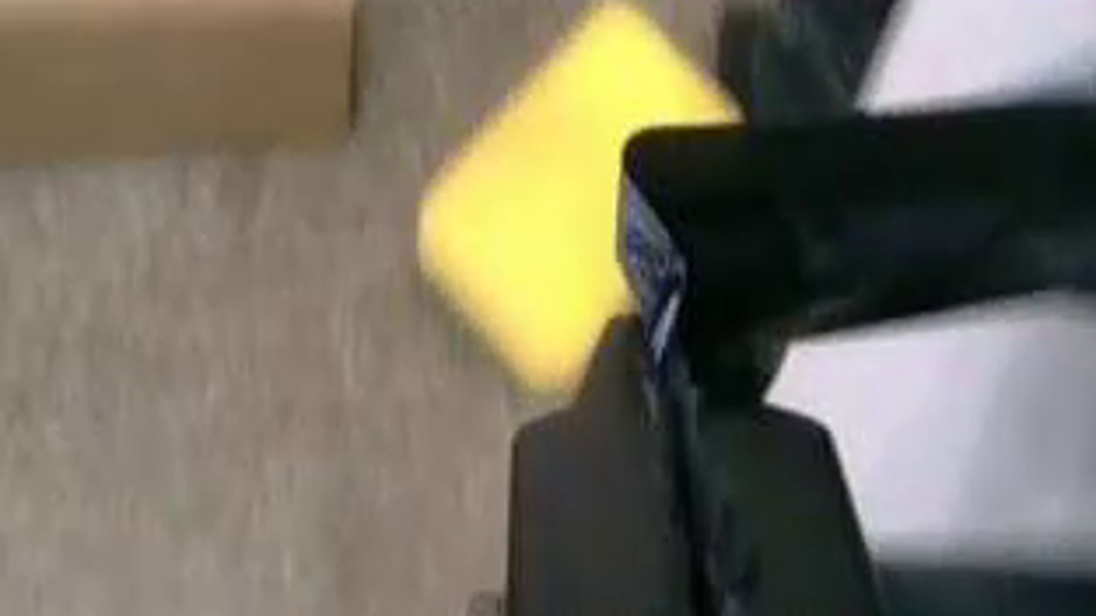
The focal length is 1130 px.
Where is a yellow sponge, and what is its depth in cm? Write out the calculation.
Location: (523, 215)
Edge pixels: (467, 319), (701, 74)
Size in pixels = sqrt((701 - 467)^2 + (319 - 74)^2) = 339 px
Physical size: about 11.6 cm
Depth = focal length * physical size / size in pixels = 1130 * 11.6 / 339 = 38.7 cm
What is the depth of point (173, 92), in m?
0.366
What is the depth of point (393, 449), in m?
0.367
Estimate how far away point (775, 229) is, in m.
0.119
